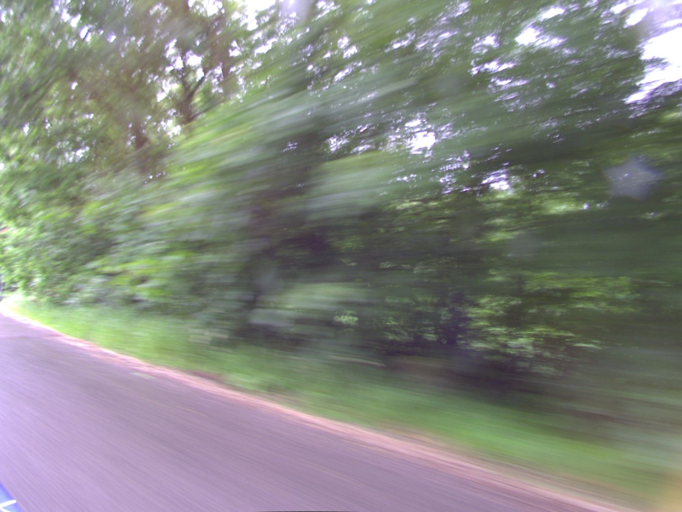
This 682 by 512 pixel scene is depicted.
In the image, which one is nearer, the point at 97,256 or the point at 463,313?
the point at 463,313

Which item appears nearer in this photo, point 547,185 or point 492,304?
point 547,185

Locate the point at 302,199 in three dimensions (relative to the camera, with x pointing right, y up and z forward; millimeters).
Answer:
(-433, 608, 4719)

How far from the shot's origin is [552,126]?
8.82ft

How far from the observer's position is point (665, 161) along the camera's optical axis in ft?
12.7

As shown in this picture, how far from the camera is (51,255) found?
1219 cm

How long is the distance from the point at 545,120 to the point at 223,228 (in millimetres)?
3185

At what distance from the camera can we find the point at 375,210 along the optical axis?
319 cm

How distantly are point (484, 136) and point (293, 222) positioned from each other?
7.10ft

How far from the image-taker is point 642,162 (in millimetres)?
3522

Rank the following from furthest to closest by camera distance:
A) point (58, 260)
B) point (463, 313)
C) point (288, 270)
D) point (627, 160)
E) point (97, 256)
point (97, 256)
point (58, 260)
point (288, 270)
point (463, 313)
point (627, 160)

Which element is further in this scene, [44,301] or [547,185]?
[44,301]

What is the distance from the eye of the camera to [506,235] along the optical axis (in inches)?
202

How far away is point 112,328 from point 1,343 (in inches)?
91.7

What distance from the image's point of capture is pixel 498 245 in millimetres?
5500

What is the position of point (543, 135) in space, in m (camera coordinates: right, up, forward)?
(1.20, 0.70, 2.64)

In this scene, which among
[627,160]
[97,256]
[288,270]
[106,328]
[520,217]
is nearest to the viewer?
[627,160]

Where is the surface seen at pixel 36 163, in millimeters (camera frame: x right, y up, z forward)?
(-9912, 2925, 13160)

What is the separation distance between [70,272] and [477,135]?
1532 centimetres

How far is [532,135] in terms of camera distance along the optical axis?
2794 mm

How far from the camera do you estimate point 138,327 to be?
8.62 m

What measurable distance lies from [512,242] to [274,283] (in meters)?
5.60

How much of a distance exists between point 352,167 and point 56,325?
10115mm
